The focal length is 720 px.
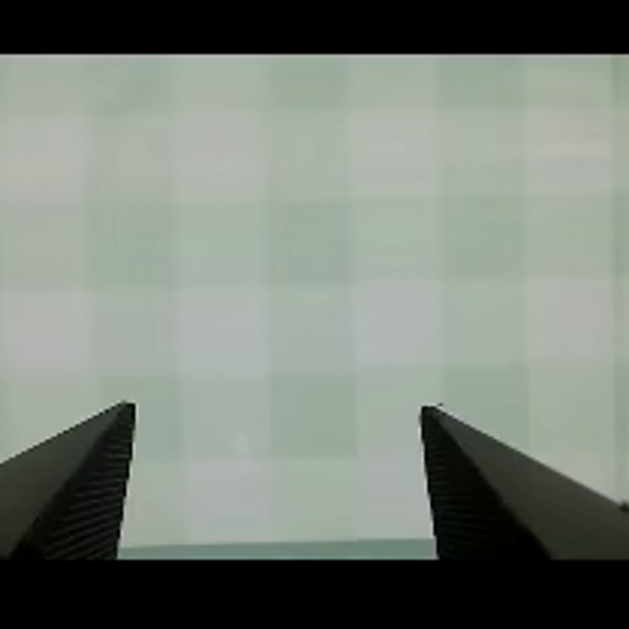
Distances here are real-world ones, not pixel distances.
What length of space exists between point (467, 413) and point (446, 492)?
0.745 feet

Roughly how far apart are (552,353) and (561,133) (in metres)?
0.099

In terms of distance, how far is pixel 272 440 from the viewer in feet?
1.070

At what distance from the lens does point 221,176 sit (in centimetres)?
32.2

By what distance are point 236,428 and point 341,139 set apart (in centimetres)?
13.8

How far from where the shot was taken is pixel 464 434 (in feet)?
0.351

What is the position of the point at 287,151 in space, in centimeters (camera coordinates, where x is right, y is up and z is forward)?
(-1.2, 7.3, 32.3)

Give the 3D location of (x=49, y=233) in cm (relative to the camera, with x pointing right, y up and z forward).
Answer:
(-11.8, 3.6, 31.8)

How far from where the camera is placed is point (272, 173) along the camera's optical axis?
32.3 centimetres

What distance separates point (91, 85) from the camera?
12.50 inches

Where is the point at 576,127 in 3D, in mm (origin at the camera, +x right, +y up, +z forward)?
(117, 84, 328)

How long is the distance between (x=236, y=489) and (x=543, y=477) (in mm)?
248

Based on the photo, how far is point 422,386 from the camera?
0.329 m

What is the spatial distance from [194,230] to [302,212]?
0.161 feet

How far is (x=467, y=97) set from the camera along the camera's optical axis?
32.6 cm

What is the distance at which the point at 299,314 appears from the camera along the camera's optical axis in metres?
0.325

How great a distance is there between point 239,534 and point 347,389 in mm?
82

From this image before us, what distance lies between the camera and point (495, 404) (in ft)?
1.085
